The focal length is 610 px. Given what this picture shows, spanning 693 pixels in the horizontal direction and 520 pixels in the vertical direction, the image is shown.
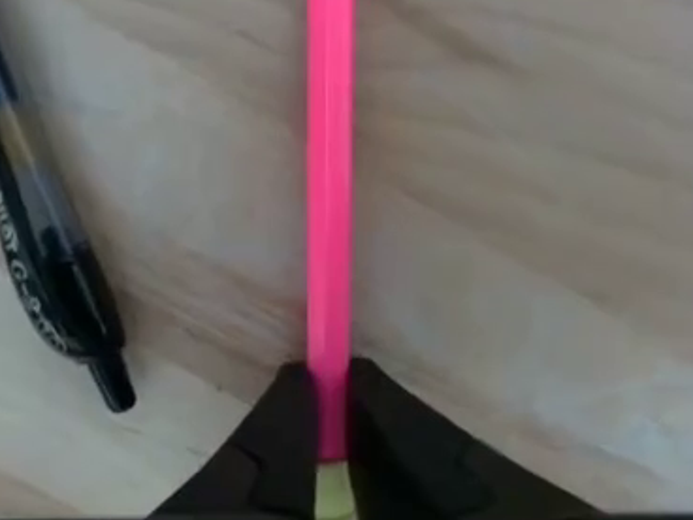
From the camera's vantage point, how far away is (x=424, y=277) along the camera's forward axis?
0.089m

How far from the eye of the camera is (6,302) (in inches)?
3.45

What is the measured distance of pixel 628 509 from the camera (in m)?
0.097

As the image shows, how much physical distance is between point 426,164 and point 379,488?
0.043 metres

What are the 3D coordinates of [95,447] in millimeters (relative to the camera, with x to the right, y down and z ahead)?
(-41, 30, 93)

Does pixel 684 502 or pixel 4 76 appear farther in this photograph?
pixel 684 502

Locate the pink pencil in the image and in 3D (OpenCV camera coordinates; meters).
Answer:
(330,138), at (-0.002, -0.016, 0.081)

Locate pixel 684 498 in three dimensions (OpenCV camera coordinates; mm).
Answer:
(50, 36, 97)

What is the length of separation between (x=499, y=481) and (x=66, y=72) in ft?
0.247

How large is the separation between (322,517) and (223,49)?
2.79 inches

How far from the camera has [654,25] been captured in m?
0.082

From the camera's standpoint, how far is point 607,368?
0.092 metres

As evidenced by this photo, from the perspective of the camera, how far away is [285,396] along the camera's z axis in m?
0.088

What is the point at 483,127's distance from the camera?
0.084 m

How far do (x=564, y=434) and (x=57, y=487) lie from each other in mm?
80

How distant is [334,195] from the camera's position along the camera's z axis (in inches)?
3.27
